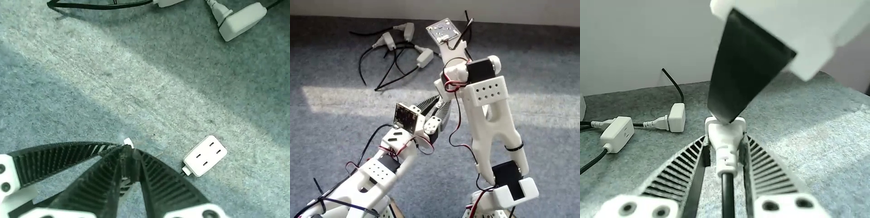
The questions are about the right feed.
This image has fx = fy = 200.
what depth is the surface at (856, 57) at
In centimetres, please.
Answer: Close to 76.0 centimetres.
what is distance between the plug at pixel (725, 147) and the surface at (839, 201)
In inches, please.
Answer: They're about 8.5 inches apart.
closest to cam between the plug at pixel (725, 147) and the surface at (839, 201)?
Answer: That would be the plug at pixel (725, 147).
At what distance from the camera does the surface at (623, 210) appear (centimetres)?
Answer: It's 7.0 centimetres away.
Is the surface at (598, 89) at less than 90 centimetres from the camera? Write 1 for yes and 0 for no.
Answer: 1
